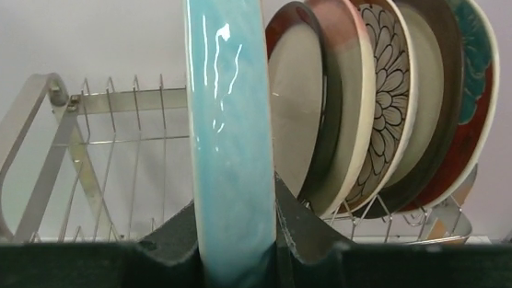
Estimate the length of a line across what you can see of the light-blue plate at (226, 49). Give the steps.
True span ≈ 1.6 cm
Opposite edges: (189, 103), (268, 98)
Apparent span = √((268 - 189)² + (103 - 98)²) = 79 px
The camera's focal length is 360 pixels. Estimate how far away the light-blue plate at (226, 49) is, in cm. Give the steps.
Depth = focal length × true span / apparent span = 360 × 1.6 / 79 = 7.3 cm
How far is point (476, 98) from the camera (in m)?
0.251
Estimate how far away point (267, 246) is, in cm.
7.6
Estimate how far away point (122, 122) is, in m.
0.526
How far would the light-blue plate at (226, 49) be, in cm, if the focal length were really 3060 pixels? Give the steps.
Depth = focal length × true span / apparent span = 3060 × 1.6 / 79 = 62.0 cm
